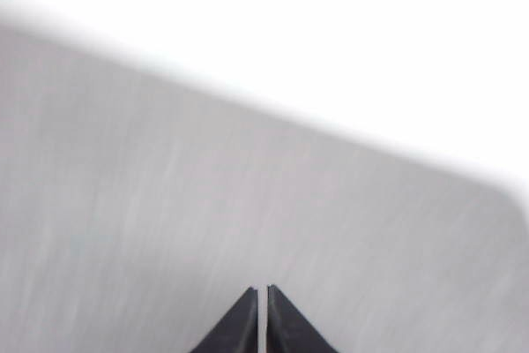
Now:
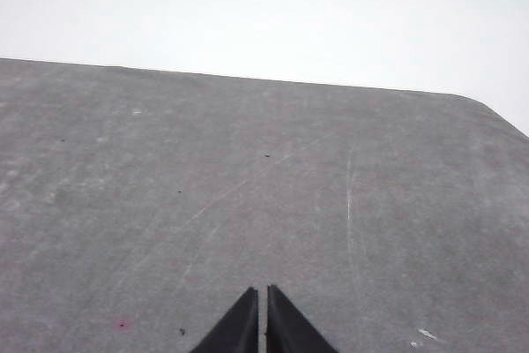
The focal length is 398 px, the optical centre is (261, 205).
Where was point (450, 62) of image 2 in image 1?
[505, 160]
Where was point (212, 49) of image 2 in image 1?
[259, 88]
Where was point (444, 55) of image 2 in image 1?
[502, 152]
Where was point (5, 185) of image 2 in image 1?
[28, 294]
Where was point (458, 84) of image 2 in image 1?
[505, 180]
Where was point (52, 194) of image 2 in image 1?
[71, 315]
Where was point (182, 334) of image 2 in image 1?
out of view
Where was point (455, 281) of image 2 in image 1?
out of view
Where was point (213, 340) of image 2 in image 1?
on the gripper
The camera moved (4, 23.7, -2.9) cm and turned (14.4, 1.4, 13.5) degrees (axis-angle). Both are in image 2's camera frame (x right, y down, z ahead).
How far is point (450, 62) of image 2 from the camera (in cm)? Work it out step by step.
Match in image 1: (505, 160)
Lens distortion: small
Without the rotation = (505, 160) rotated by (-14.4, -1.4, -13.5) degrees = (483, 206)
Shift in y = 206 − 62 = 144 px
Pixels from centre = 206 − 205 = 1 px
Depth = (focal length × move down − pixels from centre × move ahead) / shift = (398 × 23.7 − 1 × (-2.9)) / 144 = (9432.6 − (-2.9)) / 144 = 9435.5 / 144 = 65.5 cm
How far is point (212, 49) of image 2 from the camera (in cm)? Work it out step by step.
Match in image 1: (259, 88)
Lens distortion: small
Without the rotation = (259, 88) rotated by (-14.4, -1.4, -13.5) degrees = (235, 195)
Shift in y = 195 − 49 = 146 px
Pixels from centre = 195 − 205 = -10 px
Depth = (focal length × move down − pixels from centre × move ahead) / shift = (398 × 23.7 − (-10) × (-2.9)) / 146 = (9432.6 − 29) / 146 = 9403.6 / 146 = 64.4 cm
